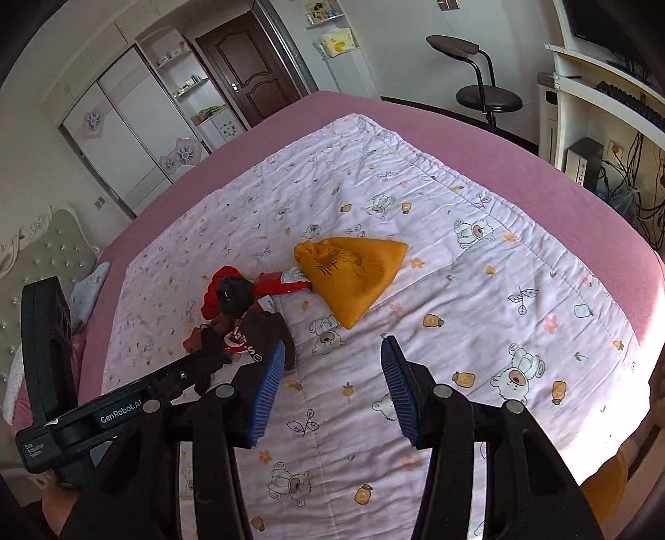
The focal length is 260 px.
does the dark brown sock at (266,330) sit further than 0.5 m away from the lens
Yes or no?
No.
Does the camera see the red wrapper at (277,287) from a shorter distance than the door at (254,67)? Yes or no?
Yes.
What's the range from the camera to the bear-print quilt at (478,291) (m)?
Somewhere near 0.245 m.
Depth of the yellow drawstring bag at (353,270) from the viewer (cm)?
31.1 cm, roughly.
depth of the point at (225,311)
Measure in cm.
About 35.7 cm from the camera.
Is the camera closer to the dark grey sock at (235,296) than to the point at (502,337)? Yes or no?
No.
